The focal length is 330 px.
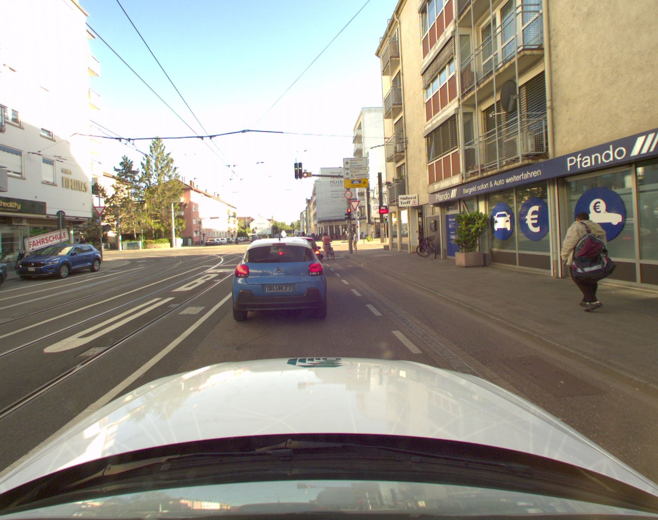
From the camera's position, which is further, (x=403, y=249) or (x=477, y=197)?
(x=403, y=249)

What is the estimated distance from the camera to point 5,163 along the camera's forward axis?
15867 millimetres

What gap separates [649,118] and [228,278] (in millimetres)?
11690

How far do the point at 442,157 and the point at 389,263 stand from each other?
15.9 ft

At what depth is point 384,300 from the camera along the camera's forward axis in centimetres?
777

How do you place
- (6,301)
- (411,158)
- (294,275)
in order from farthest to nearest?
1. (411,158)
2. (6,301)
3. (294,275)

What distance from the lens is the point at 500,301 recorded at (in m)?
6.62

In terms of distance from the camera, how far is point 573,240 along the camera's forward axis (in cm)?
562

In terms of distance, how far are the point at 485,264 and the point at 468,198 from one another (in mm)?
2742

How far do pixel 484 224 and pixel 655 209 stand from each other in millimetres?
5324

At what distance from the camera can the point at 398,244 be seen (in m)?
21.6

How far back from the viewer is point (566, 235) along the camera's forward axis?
5.66 meters

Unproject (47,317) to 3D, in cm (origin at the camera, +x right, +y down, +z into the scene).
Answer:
(-570, 115, 650)

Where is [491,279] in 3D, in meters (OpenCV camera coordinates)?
(4.16, 0.46, 8.85)

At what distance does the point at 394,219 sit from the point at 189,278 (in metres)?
15.1

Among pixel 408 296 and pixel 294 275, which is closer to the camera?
pixel 294 275

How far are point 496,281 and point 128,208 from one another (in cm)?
6121

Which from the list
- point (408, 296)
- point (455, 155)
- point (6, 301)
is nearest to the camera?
point (408, 296)

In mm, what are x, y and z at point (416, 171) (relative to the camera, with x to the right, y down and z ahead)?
(4626, -4690, 17613)

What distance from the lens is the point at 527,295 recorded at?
22.6 ft

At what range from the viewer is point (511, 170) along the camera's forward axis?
9.35 meters

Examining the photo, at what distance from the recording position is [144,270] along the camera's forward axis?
15567mm

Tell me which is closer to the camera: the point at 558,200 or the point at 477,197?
the point at 558,200
